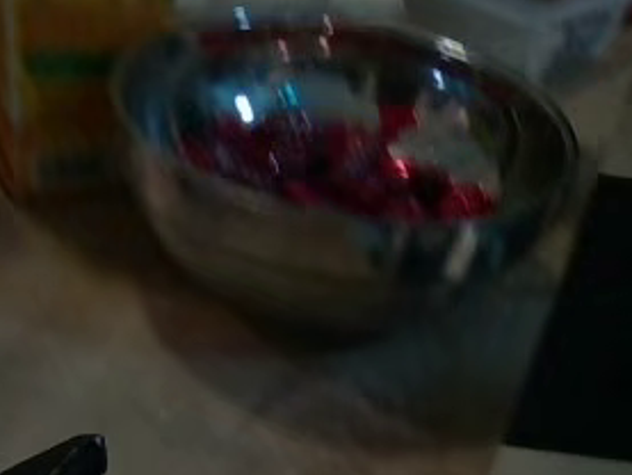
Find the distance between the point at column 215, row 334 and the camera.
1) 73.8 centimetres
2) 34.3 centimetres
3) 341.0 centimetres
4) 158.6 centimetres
2)

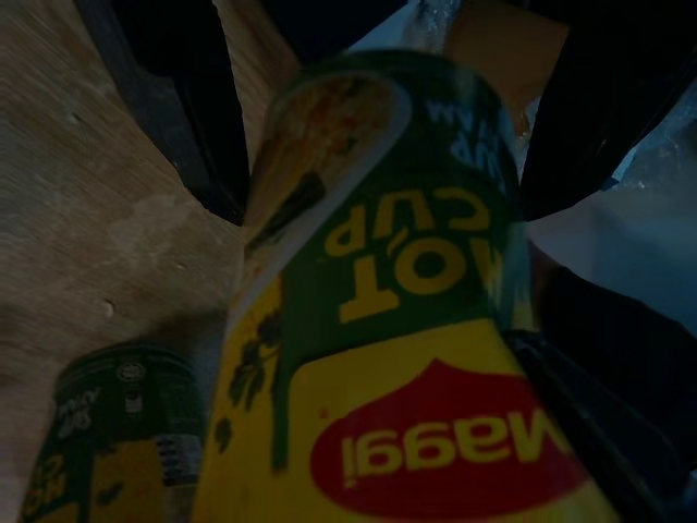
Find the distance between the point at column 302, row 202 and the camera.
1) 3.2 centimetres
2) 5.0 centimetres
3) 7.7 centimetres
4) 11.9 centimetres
3)

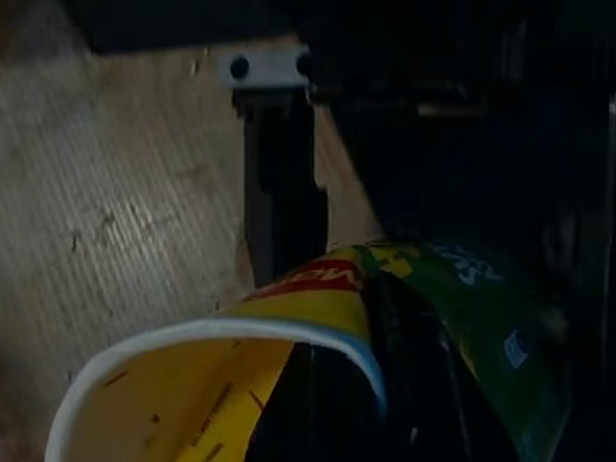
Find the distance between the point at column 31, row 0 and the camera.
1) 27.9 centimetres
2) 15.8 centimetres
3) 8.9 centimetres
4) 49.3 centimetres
1)

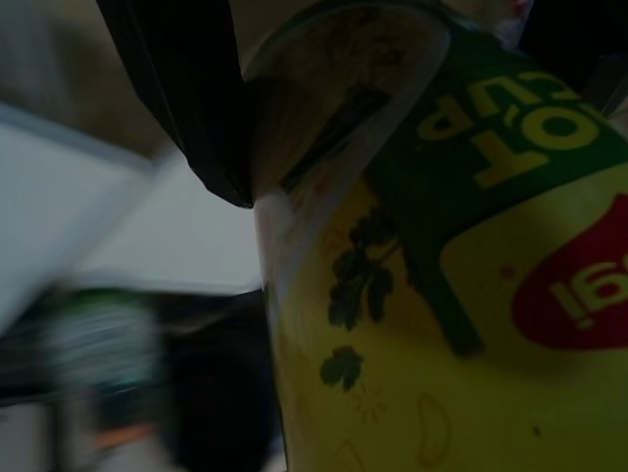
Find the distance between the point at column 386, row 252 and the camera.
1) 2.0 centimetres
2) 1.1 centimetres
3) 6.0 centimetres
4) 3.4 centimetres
3)

